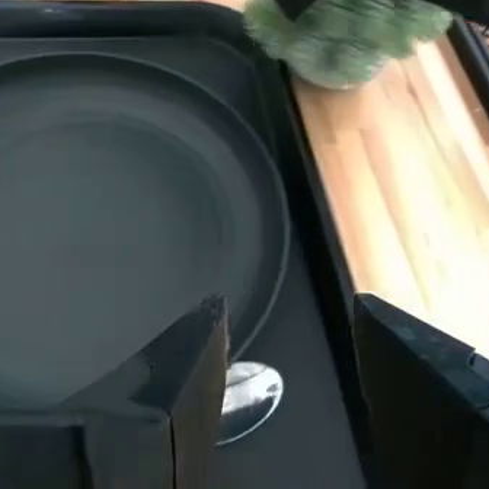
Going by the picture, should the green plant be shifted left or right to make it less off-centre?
Left.

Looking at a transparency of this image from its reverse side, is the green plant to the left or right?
Left.

